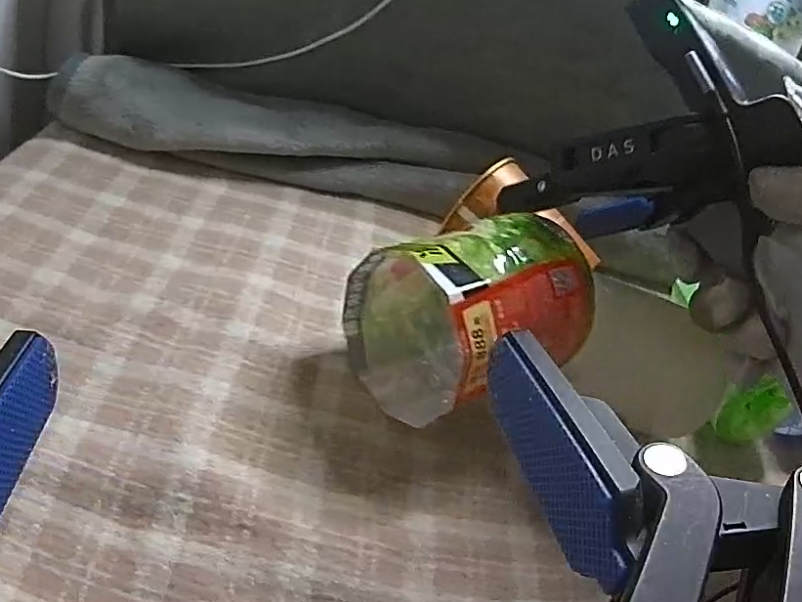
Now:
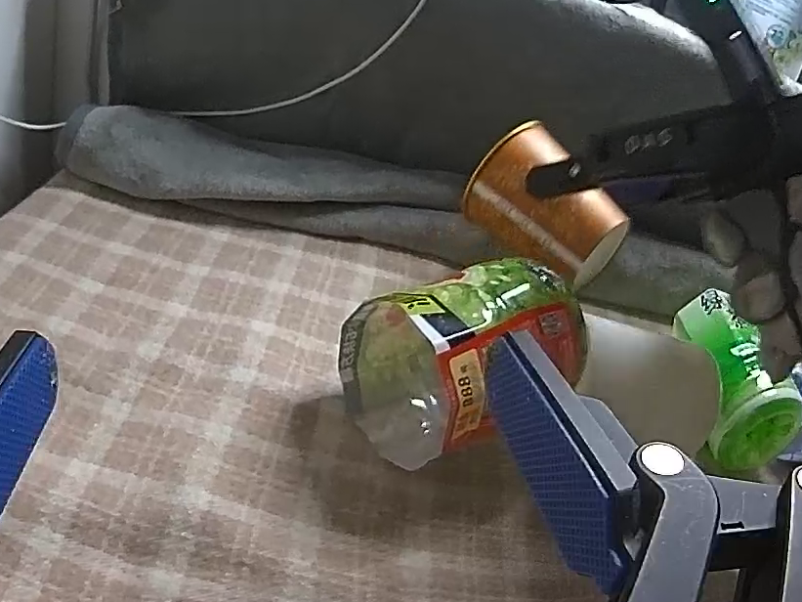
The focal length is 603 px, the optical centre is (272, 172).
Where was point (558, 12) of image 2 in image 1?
out of view
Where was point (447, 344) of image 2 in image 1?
[461, 294]
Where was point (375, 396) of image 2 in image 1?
[379, 351]
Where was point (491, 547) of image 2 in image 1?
[496, 511]
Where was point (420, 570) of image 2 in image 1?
[424, 533]
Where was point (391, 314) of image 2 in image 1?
[397, 265]
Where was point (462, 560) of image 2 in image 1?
[467, 524]
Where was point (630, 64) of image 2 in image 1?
[633, 28]
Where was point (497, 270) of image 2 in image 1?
[506, 223]
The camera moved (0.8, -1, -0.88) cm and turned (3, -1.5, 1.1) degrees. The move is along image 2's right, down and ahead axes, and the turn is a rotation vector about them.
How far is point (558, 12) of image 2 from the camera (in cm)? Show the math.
In image 1: out of view, so can't triangulate
Depth by eye ≈ 35.3 cm
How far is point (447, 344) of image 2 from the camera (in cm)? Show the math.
In image 1: (461, 294)
Lens distortion: too large to triangulate
Depth by eye ≈ 22.0 cm
